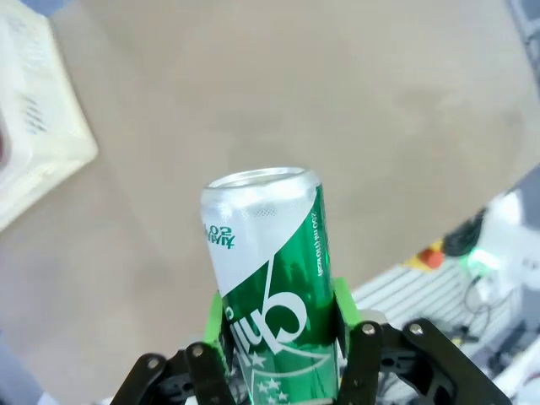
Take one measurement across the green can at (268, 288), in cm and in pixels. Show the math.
Actual span ≈ 4.4 cm
Endpoints: (220, 294), (330, 282)
Span in the image = √((330 - 220)² + (294 - 282)²) = 111 px
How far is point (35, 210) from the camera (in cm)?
36.1
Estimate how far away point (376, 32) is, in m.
0.391
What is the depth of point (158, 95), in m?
0.362
